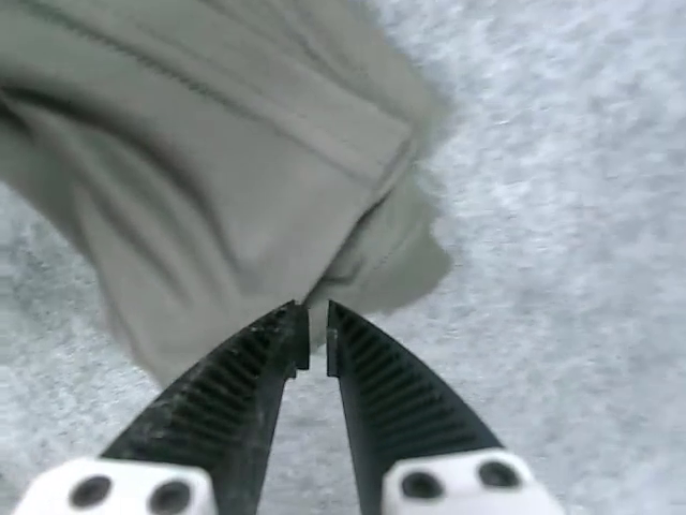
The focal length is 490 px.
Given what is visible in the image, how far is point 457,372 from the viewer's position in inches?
7.49

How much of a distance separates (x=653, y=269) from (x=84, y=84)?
193 mm

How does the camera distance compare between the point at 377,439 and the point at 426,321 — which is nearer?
the point at 377,439

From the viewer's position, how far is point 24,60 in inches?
5.10

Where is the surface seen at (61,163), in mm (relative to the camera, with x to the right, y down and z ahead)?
(-81, -26, 144)

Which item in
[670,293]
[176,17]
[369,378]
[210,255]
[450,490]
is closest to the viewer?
[450,490]

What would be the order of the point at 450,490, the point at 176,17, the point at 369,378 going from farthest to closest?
the point at 176,17, the point at 369,378, the point at 450,490

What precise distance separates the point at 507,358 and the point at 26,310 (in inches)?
6.95

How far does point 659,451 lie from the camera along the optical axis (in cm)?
21.4

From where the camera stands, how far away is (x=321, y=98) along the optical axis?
0.454 feet

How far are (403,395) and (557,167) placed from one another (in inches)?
3.89

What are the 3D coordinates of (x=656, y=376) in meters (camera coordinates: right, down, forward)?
(0.128, 0.050, 0.195)

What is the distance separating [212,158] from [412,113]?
0.061 metres

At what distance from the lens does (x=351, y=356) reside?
0.113m

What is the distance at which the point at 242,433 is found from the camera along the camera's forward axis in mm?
89

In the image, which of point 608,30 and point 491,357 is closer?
point 608,30

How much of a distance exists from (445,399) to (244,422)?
3.9cm

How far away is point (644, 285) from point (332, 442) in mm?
134

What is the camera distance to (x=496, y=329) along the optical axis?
0.598 ft

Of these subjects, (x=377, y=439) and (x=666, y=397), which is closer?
(x=377, y=439)

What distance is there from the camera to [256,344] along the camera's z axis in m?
0.115

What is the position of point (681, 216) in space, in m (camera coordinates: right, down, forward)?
(0.117, -0.012, 0.165)

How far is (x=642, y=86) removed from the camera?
0.147m
